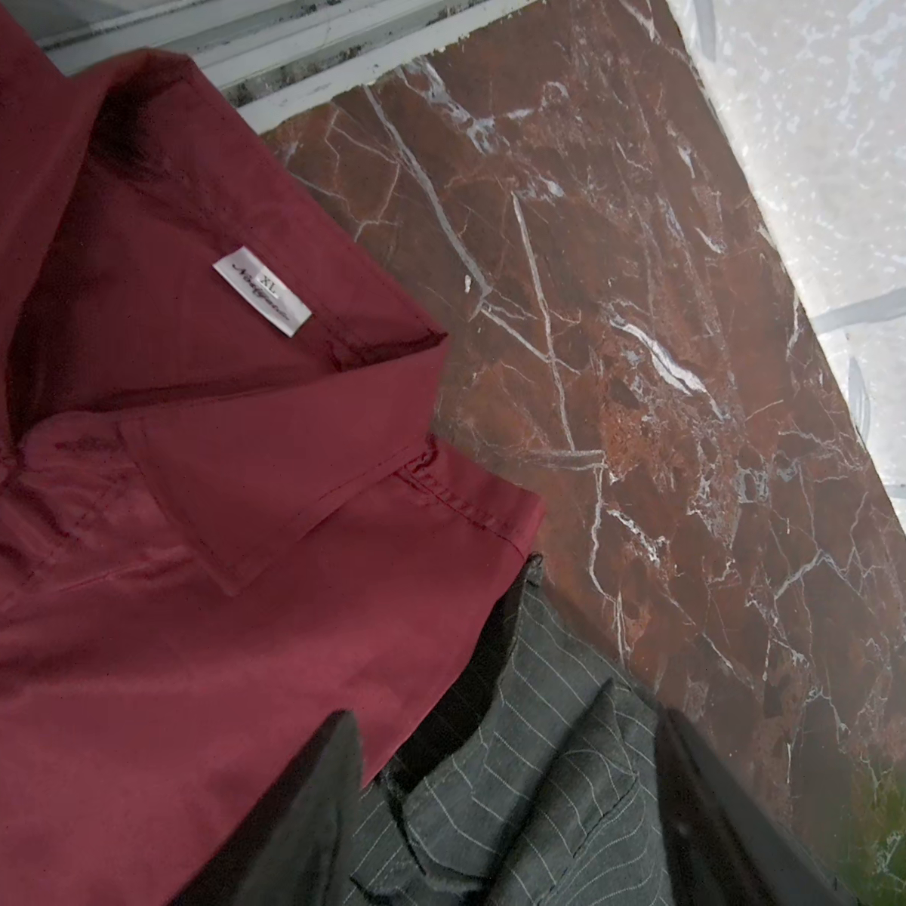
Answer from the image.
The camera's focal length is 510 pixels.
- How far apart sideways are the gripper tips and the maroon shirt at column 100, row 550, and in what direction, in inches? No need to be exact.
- left 5 in
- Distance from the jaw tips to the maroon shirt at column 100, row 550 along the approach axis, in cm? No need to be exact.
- approximately 7 cm
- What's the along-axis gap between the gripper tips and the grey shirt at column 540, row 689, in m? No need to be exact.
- approximately 0.10 m
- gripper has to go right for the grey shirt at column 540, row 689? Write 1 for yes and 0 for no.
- 1
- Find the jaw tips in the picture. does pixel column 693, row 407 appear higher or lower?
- higher
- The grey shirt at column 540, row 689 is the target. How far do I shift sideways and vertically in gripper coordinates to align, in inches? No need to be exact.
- right 1 in and down 4 in
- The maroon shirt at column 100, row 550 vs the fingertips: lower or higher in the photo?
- higher
